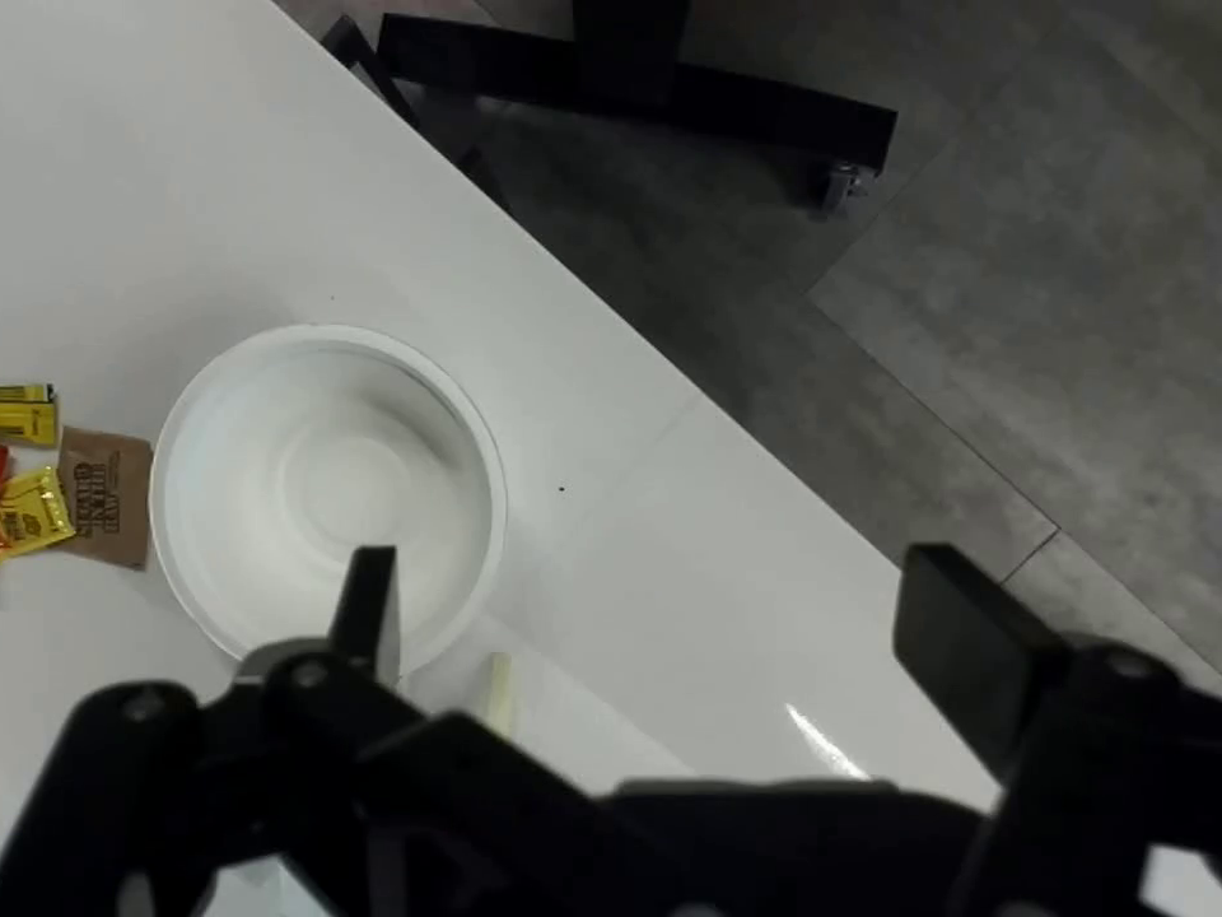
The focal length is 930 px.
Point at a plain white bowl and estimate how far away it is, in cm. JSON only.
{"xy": [331, 484], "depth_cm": 44.8}
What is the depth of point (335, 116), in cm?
43.4
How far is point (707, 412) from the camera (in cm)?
42.7
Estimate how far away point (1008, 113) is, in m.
1.190
